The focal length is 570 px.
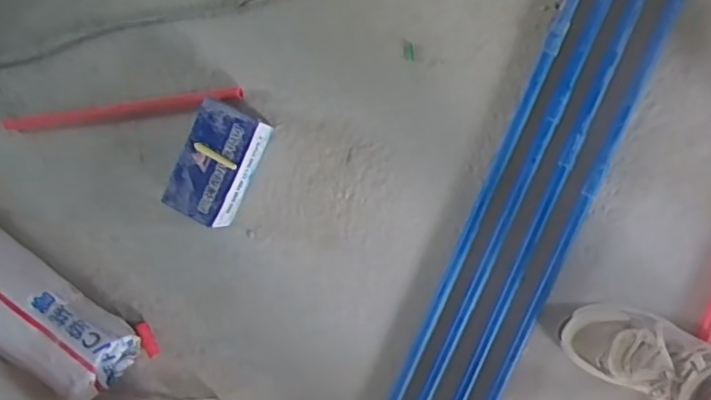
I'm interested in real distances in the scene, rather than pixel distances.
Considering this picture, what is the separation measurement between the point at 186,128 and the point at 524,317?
0.626 metres

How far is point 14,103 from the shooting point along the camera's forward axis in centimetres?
104.4

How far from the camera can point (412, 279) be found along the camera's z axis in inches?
35.27

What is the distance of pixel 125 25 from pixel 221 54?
0.177 metres

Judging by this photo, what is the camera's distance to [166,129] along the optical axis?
0.965 m

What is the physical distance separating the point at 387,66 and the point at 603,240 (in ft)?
1.386

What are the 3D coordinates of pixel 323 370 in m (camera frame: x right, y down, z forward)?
(-0.052, 0.280, 0.920)

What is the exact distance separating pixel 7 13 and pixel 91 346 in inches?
25.66

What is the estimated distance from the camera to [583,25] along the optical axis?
83.6cm

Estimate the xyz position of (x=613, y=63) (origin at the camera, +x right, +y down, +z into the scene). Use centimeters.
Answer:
(37.5, -19.8, 82.5)

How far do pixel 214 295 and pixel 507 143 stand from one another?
0.538m

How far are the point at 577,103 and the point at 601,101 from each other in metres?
0.032

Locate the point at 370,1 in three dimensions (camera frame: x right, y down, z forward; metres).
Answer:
(0.024, -0.311, 0.902)

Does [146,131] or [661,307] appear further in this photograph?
[146,131]

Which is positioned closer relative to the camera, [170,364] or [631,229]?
[631,229]

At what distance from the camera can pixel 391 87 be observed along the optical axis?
900 millimetres

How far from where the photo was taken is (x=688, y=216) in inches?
32.59

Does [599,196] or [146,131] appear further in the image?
[146,131]

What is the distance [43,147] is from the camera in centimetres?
102.9

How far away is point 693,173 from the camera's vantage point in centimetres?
82.1

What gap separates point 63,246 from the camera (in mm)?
1030
